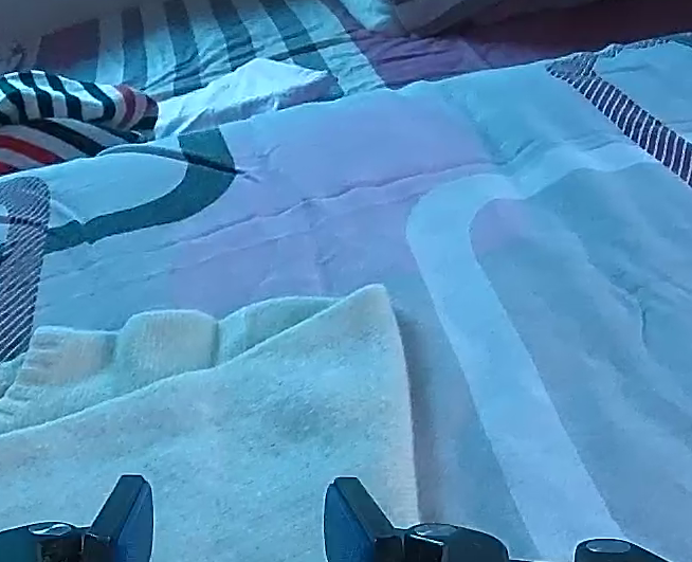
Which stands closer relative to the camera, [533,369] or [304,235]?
[533,369]

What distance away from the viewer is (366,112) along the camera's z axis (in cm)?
45.1

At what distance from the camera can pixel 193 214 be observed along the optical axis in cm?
38.7

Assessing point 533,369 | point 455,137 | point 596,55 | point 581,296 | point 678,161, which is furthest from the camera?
point 596,55

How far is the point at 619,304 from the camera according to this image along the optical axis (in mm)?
291

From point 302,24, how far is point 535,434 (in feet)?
4.332

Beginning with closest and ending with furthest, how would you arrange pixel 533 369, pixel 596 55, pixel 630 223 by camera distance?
pixel 533 369 → pixel 630 223 → pixel 596 55

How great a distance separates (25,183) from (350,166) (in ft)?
0.654

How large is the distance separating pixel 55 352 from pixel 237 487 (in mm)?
115

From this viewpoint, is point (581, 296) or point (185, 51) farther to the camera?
point (185, 51)

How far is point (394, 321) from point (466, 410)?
1.87 inches

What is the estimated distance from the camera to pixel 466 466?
237mm

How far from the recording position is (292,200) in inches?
15.01

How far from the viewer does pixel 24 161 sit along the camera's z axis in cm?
84.1

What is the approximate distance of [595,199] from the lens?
1.139ft

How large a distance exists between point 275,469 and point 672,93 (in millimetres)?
332

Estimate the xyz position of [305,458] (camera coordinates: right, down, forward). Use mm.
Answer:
(-12, 54, 239)

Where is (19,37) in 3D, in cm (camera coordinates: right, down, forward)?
(-78.8, -61.0, 176.9)

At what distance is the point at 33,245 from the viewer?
1.274 ft

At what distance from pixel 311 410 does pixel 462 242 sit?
11.5 centimetres

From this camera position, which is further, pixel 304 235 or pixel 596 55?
pixel 596 55

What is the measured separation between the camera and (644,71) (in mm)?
454

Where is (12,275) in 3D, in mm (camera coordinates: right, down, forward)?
(-165, -3, 369)
